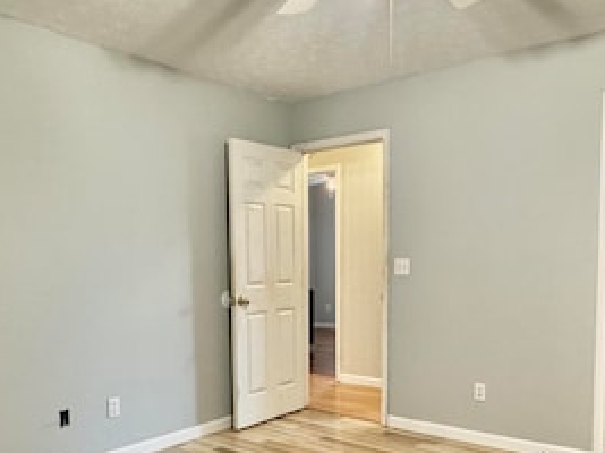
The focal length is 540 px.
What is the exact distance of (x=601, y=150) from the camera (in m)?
3.14

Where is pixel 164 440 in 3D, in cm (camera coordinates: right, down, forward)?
(-93, 146, 346)

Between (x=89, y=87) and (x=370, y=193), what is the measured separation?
2961 millimetres

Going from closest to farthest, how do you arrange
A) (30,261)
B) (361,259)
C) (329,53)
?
(30,261) → (329,53) → (361,259)

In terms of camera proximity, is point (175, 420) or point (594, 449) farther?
point (175, 420)

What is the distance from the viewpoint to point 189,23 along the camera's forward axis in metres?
3.05

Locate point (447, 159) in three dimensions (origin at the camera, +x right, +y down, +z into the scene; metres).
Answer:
(0.97, -0.40, 3.75)

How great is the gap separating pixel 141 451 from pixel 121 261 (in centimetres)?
123

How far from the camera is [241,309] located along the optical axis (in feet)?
12.7

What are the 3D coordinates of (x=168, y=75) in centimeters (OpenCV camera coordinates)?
(-88, -94, 374)

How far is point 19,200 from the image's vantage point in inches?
116

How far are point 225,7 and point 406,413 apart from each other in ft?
9.29

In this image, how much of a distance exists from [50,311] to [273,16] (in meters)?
1.99

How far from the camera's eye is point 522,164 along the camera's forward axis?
136 inches

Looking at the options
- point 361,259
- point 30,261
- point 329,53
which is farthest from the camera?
point 361,259

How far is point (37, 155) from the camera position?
3.03m

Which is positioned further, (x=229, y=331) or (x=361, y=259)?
(x=361, y=259)

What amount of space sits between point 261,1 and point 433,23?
961 mm

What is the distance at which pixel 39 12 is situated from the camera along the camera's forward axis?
293cm

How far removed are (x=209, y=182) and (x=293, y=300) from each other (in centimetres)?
114

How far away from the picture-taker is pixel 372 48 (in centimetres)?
346

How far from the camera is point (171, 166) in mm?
3710

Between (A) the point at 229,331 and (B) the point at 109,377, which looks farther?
(A) the point at 229,331
